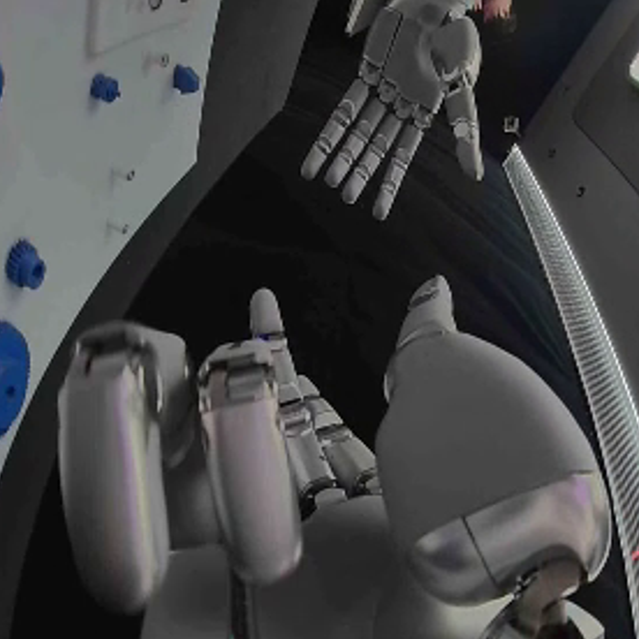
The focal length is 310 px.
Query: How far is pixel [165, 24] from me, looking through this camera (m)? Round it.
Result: 0.19
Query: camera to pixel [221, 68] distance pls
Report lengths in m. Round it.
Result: 0.34
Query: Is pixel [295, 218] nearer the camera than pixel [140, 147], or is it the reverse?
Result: pixel [140, 147]
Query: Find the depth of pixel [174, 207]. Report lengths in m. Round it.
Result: 0.37
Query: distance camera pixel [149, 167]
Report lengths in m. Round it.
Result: 0.27
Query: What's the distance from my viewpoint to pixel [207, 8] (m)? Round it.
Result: 0.23
